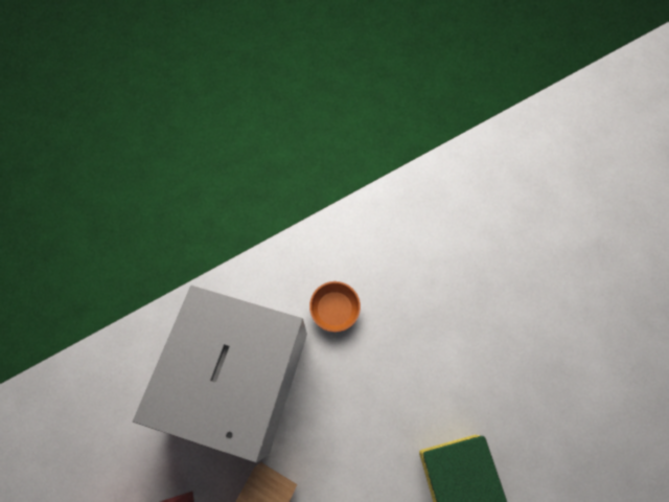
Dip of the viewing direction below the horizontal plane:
69°
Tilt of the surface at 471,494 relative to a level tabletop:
0°
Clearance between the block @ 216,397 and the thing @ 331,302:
1.2 centimeters
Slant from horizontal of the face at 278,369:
1°
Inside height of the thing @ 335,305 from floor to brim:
1.3 centimeters
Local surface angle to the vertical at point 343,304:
90°
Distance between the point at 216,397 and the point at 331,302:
15.2 centimeters
